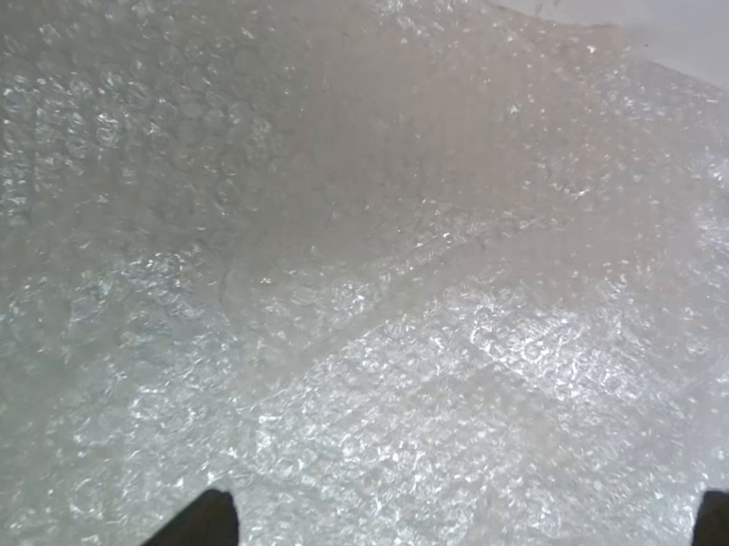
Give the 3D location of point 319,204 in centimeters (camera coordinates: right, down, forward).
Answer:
(-2.0, -3.3, 24.6)

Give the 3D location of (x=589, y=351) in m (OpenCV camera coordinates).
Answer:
(0.127, 0.042, 0.242)

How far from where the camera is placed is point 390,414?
0.247m

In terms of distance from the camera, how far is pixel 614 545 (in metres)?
0.236

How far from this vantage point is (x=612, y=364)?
0.791 ft

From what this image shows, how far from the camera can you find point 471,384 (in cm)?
24.6

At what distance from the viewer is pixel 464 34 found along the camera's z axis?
259mm

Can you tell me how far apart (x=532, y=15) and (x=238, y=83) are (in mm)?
172

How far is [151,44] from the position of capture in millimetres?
244

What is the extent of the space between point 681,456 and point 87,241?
1.050 ft

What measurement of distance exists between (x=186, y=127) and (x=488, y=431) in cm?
21.0

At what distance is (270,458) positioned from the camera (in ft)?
0.808

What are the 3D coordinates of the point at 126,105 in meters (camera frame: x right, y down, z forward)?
(-0.107, -0.074, 0.242)

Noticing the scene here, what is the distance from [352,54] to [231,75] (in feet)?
0.201

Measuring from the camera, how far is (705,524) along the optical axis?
0.080 m

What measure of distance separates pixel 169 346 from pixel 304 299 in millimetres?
64

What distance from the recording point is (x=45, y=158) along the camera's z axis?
239 mm

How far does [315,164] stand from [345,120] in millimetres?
27
